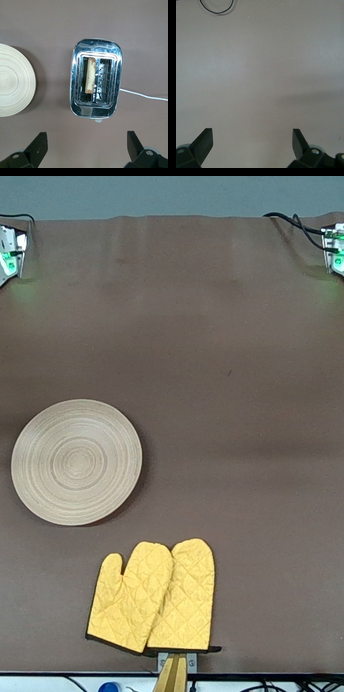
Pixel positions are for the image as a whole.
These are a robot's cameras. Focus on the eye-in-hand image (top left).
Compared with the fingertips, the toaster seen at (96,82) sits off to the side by 13mm to the right.
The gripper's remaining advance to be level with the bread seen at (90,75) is 245mm.
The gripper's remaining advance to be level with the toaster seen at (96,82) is 262mm.
